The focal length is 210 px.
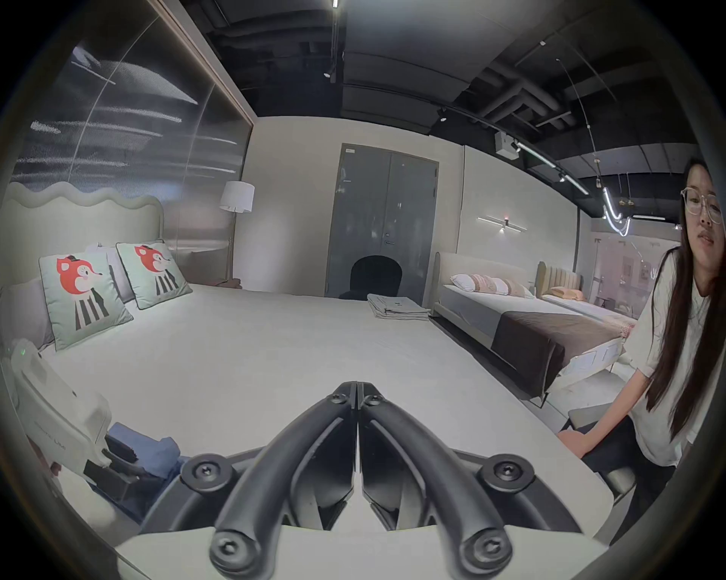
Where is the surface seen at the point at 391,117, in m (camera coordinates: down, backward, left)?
(-2.449, -2.373, -0.406)

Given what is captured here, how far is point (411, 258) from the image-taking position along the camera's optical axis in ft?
9.913

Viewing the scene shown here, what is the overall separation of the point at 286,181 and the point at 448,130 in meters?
2.669

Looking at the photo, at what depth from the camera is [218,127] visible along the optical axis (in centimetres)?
157.5

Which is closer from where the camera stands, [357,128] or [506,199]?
[357,128]

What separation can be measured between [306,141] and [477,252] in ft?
10.046

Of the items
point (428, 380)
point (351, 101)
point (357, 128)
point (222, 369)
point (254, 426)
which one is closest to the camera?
point (254, 426)

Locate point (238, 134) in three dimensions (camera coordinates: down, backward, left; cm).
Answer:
(-207.5, -203.6, 166.0)

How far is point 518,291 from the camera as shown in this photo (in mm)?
2654

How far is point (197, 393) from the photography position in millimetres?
351

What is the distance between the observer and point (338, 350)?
68.9 cm

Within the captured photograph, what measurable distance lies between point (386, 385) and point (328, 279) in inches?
98.46

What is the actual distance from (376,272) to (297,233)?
1.348m

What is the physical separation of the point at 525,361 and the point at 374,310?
1.208 m

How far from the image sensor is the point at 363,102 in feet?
6.800

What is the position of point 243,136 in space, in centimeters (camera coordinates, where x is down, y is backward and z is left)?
(-215.8, -218.7, 167.4)

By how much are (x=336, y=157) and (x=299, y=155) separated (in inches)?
20.66

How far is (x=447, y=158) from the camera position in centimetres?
273.9

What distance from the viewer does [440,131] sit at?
2.676 metres

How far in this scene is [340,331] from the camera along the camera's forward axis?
0.851 m

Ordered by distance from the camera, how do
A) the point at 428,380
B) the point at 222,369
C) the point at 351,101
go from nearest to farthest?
the point at 222,369 → the point at 428,380 → the point at 351,101

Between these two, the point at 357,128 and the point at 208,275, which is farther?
the point at 357,128
